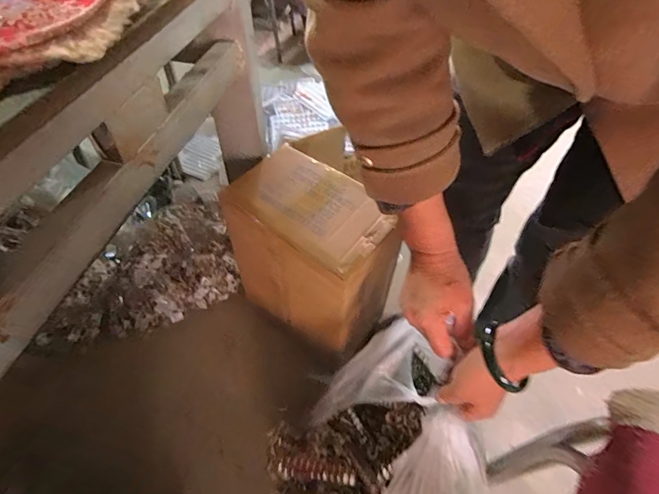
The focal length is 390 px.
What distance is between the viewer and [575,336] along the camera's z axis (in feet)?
0.993

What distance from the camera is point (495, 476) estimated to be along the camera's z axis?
0.539m

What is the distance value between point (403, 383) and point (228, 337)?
1.843 feet

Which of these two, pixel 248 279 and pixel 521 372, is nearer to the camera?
pixel 521 372

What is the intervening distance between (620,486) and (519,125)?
1.141 feet

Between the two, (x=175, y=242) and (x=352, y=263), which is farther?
(x=175, y=242)

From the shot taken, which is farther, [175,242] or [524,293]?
[175,242]

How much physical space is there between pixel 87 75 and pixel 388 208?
278 millimetres

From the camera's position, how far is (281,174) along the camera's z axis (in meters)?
0.685

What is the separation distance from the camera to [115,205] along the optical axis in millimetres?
374

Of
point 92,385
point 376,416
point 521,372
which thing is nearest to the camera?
point 521,372

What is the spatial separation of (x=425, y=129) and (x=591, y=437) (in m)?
0.362

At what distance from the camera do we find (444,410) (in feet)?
1.497

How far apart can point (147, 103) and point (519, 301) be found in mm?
499

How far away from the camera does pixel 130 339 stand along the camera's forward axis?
0.902 meters

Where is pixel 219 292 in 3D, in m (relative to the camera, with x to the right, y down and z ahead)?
(-0.258, 0.106, 0.926)

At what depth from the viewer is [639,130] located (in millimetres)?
364

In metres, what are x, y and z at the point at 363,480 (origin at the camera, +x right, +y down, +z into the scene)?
(0.050, 0.349, 0.588)

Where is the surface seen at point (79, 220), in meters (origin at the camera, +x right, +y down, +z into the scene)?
(-0.212, -0.022, 0.335)

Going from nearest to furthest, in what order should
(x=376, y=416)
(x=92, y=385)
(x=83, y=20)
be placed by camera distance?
1. (x=83, y=20)
2. (x=376, y=416)
3. (x=92, y=385)

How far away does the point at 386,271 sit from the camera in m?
0.721

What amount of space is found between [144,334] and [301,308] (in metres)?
0.426

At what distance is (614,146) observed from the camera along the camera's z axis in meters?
0.381
